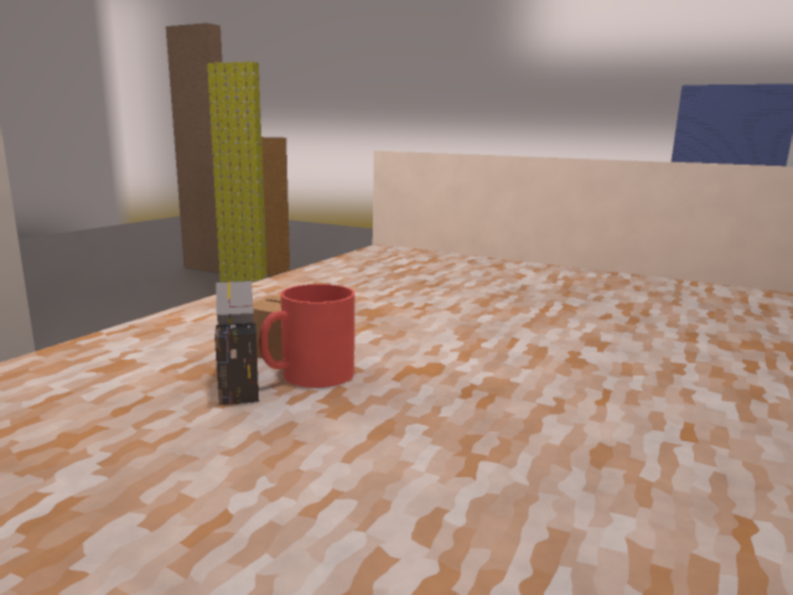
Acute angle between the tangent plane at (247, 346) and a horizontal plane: 90°
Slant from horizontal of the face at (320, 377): 90°
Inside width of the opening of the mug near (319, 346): 8.6 cm
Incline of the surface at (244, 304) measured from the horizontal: 35°
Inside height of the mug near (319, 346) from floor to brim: 10.1 cm
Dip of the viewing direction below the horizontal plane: 16°
